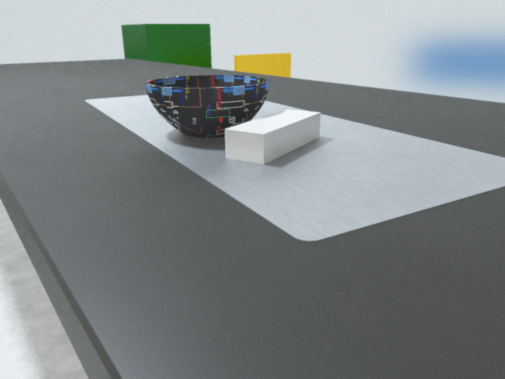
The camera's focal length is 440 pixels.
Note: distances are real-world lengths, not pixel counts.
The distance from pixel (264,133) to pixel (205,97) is 2.8 inches.
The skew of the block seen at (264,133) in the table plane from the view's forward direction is 32°.
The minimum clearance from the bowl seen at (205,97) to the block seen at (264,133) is 0.6 inches.
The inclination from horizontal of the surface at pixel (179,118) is 54°.
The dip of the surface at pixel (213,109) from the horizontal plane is 64°.
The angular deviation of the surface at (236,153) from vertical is 0°.
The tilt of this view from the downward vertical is 70°.
